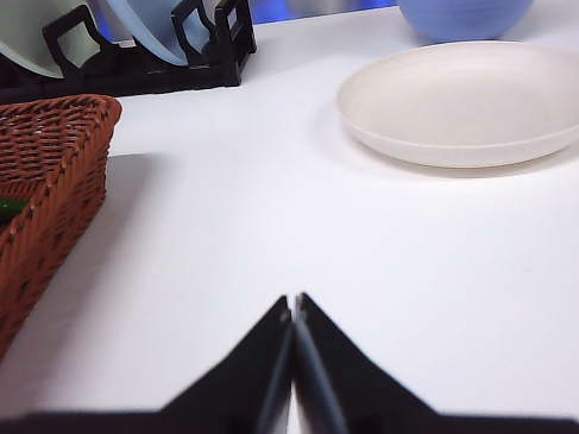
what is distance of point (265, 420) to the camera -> Estimated at 85 millimeters.
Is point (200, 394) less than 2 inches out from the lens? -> no
